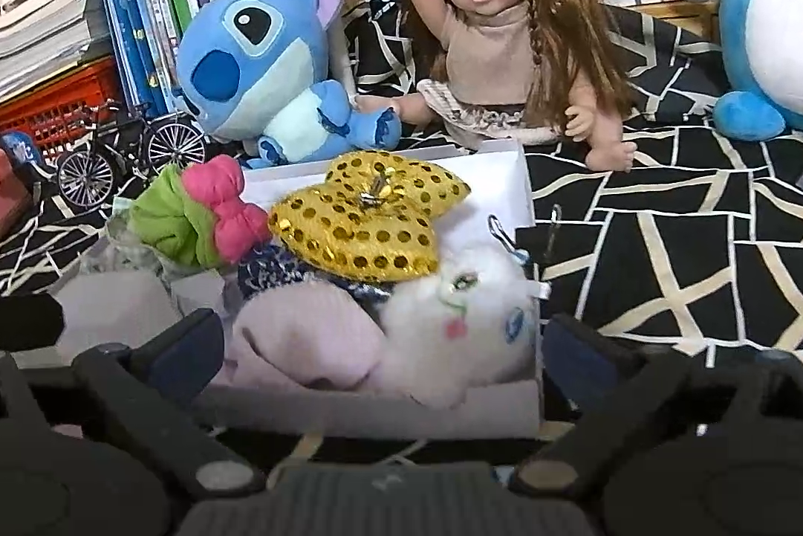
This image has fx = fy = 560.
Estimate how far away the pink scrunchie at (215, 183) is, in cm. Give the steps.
Actual size ≈ 5.9 cm
Edges: (204, 162), (251, 248)
Apparent size = sqrt((251 - 204)^2 + (248 - 162)^2) = 98 px
Distance = focal length * actual size / apparent size = 560 * 5.9 / 98 = 33.7 cm
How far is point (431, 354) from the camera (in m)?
0.208
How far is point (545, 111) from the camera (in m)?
0.424
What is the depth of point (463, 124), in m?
0.474
